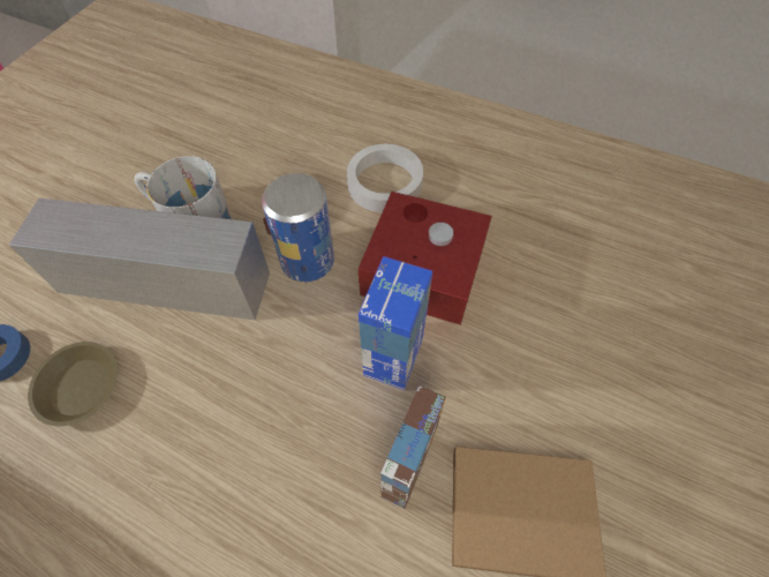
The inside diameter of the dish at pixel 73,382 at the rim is 8.4 centimetres.
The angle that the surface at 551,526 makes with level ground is 0°.
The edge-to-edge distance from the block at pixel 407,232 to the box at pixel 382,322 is 2.9 centimetres.
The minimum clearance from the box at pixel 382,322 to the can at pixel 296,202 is 9.4 centimetres.
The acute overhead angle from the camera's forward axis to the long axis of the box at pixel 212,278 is 82°.
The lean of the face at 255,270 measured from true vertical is 0°.
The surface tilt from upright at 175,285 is 0°.
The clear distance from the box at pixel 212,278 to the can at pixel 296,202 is 1.4 centimetres.
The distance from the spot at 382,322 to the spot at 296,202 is 16.7 centimetres.
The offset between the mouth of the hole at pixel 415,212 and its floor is 1.5 centimetres.
